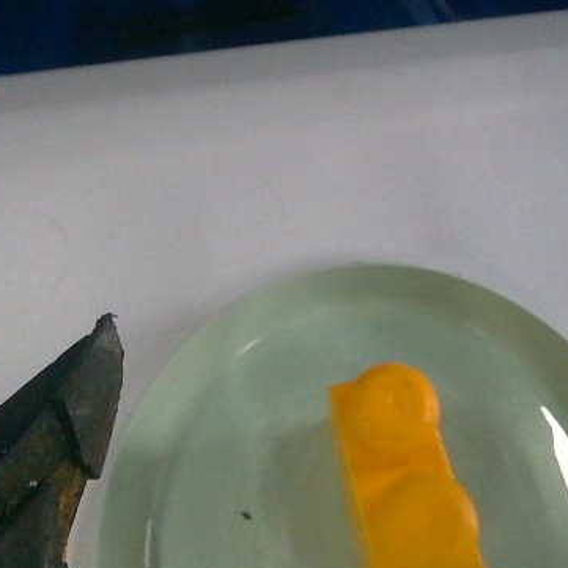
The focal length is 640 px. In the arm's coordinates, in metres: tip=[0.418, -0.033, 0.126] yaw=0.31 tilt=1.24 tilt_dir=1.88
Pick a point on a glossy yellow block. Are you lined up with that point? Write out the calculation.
Glossy yellow block: pixel (413, 516)
Going straight down, the gripper lands at: (357, 514)
Offset right in the picture ≈ 0.014 m
Offset up in the picture ≈ -0.001 m
Picture right, in the arm's axes = (cos(yaw), sin(yaw)) = (cos(0.31), sin(0.31)) = (0.952, 0.305)
Picture up, in the arm's axes = (-sin(yaw), cos(yaw)) = (-0.305, 0.952)
Move = offset right × picture right + offset up × picture up = 0.014 × (0.952, 0.305) + (-0.001) × (-0.305, 0.952) = (0.014, 0.003) m
New position = tip + move = (0.418, -0.033) + (0.014, 0.003) = (0.432, -0.030) m
Distance to move = √(0.014² + 0.003²) = 0.014 m
Lined up (within 0.02 m)? 0.014 < 0.02, so yes
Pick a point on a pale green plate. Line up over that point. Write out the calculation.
Pale green plate: pixel (224, 491)
Going straight down, the gripper lands at: (357, 514)
Offset right in the picture ≈ -0.042 m
Offset up in the picture ≈ 0.021 m
Picture right, in the arm's axes = (cos(yaw), sin(yaw)) = (cos(0.31), sin(0.31)) = (0.952, 0.305)
Picture up, in the arm's axes = (-sin(yaw), cos(yaw)) = (-0.305, 0.952)
Move = offset right × picture right + offset up × picture up = -0.042 × (0.952, 0.305) + 0.021 × (-0.305, 0.952) = (-0.046, 0.007) m
New position = tip + move = (0.418, -0.033) + (-0.046, 0.007) = (0.372, -0.026) m
Distance to move = √((-0.046)² + 0.007²) = 0.047 m
Lined up already (within 0.02 m)? 0.047 ≥ 0.02, so no
